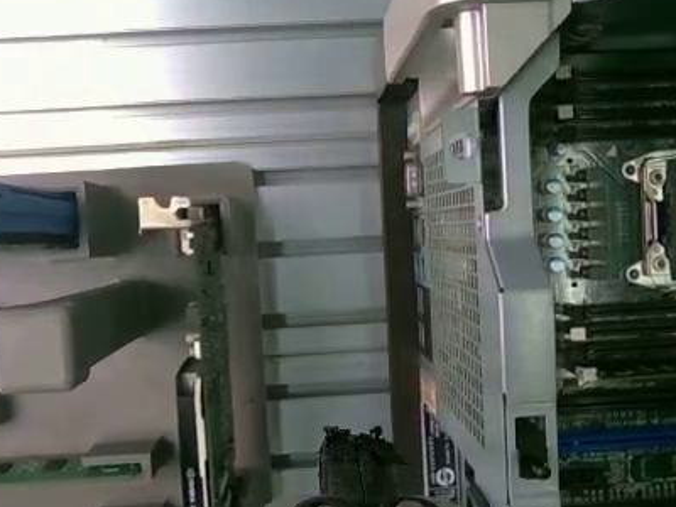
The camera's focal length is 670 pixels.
- Report the depth value at the holder at <56, 347>. Use inches.
- Approximately 8.7 in.
- Say how far the case wall at <462, 181> is from the gpu at <208, 382>. Use inches.
- Roughly 5.7 in in a straight line.
- Along the viewing direction, how far away is the gpu at <208, 382>, in inches?
- 11.5 in or so.
- depth of the case wall at <462, 181>
Use inches.
- That's 8.7 in.
- So how far away from us is the green memory stick at <14, 470> in this picture, in inches?
- 13.5 in, roughly.
- Now find how far the holder at <56, 347> is from the green memory stick at <14, 470>. Use inches.
- The distance is about 6.5 in.
